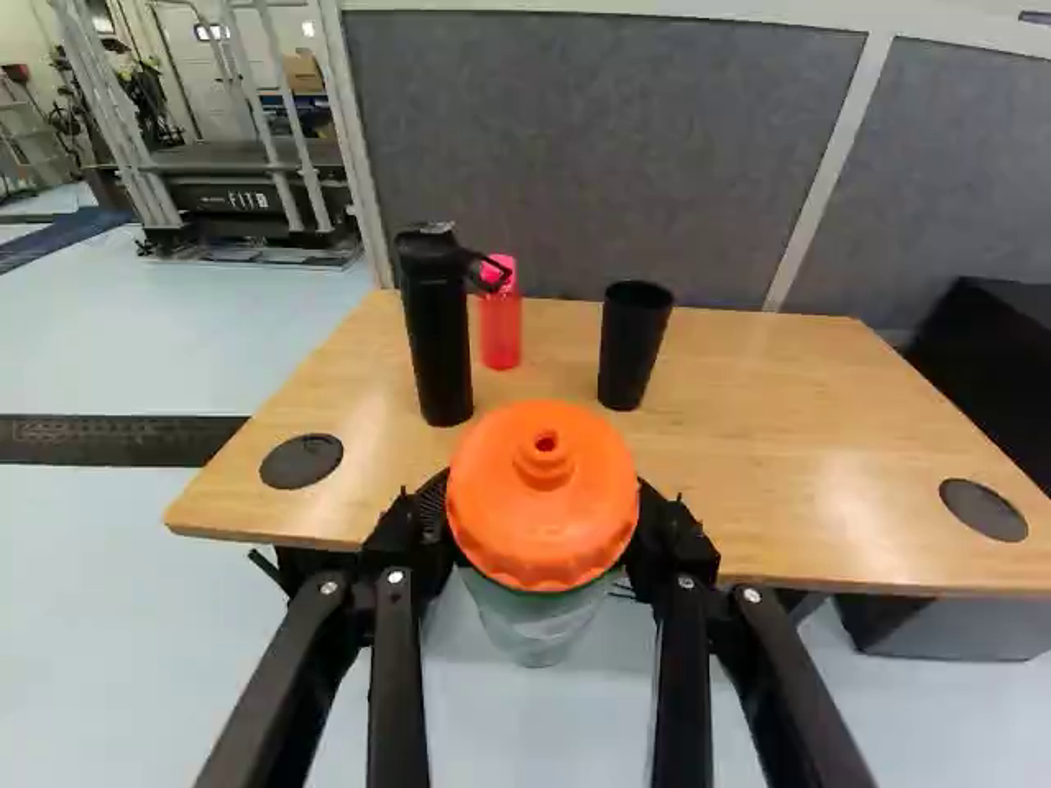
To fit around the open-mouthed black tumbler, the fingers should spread 7.7cm.
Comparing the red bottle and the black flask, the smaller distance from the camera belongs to the black flask.
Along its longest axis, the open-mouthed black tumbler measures 17.8cm.
